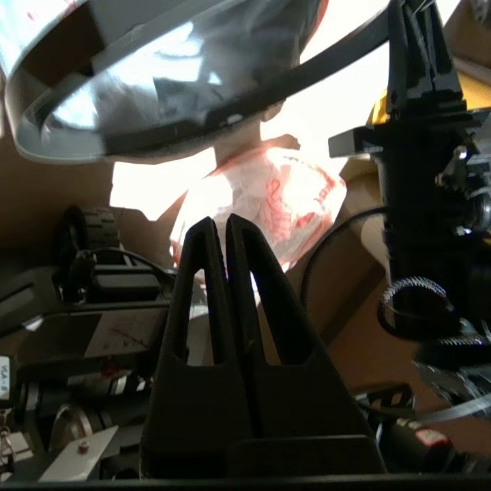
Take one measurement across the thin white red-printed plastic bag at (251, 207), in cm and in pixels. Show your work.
True size ≈ 26.7 cm
Endpoints: (182, 203), (338, 212)
Size in pixels = √((338 - 182)² + (212 - 203)²) = 156 px
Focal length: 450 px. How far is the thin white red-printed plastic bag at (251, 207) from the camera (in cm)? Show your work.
Distance from the camera = focal length · true size / size in pixels = 450 · 26.7 / 156 = 77.0 cm
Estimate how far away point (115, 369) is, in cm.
62.0
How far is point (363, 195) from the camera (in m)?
0.948
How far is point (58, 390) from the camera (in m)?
0.636
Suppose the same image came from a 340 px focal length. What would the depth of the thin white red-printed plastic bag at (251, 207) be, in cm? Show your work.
Distance from the camera = focal length · true size / size in pixels = 340 · 26.7 / 156 = 58.2 cm
